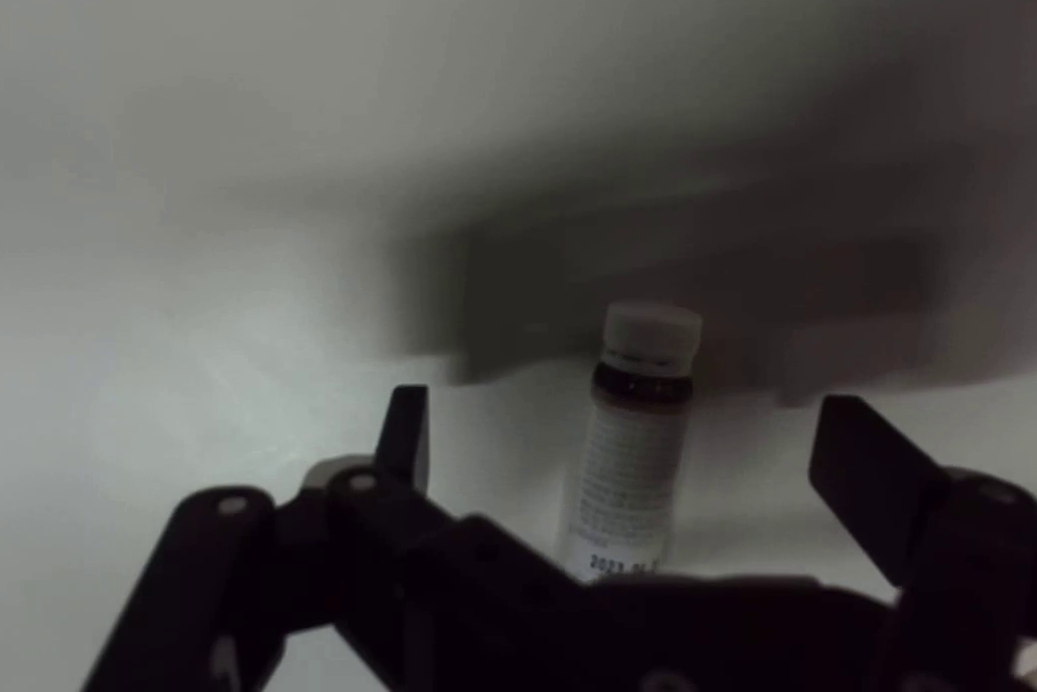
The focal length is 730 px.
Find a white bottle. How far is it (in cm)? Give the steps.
Position in the image: (642, 384)
Endpoints: (587, 436), (680, 452)
Size in the image = sqrt((680 - 587)**2 + (452 - 436)**2) = 94 px
True size ~ 2.3 cm
Depth = focal length * true size / size in the image = 730 * 2.3 / 94 = 17.9 cm
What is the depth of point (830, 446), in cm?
15.5
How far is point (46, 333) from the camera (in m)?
0.193
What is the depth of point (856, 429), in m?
0.144
